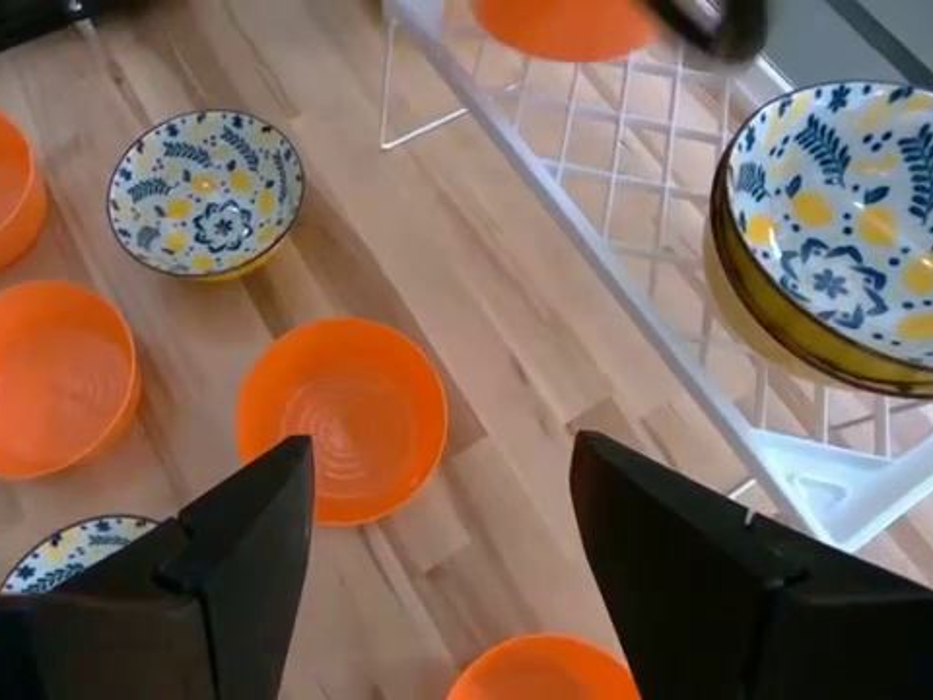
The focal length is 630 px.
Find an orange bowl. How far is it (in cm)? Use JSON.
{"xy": [32, 382], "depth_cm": 40.5}
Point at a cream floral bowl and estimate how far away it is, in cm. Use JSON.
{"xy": [865, 158], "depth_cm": 24.6}
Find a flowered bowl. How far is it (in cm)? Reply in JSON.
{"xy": [92, 537], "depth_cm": 33.7}
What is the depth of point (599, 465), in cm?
9.2
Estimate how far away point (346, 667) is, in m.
0.36
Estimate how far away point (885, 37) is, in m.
1.56
